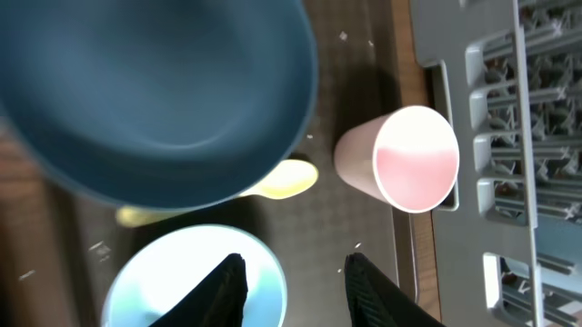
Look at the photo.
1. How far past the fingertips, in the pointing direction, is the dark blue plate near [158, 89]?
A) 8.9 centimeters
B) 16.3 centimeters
B
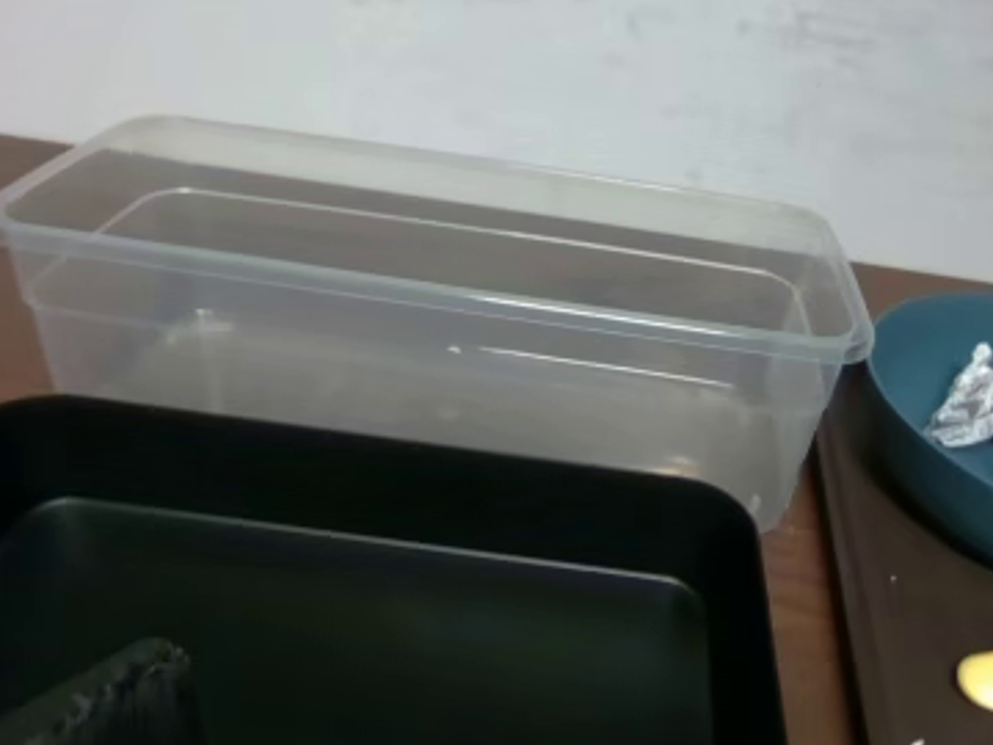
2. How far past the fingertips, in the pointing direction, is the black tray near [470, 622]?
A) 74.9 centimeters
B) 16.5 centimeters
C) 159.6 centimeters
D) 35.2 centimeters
B
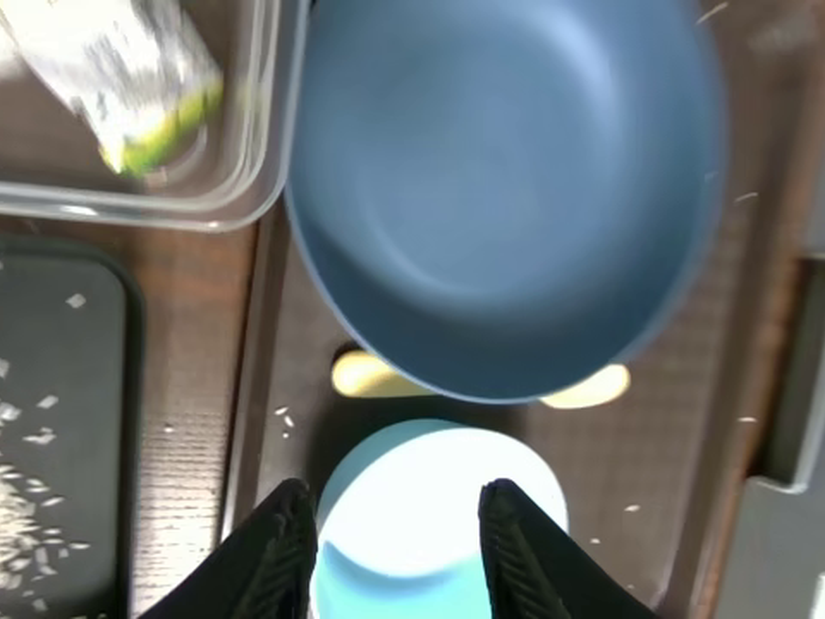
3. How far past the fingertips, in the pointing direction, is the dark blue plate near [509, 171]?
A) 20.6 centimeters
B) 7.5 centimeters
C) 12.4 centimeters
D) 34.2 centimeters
A
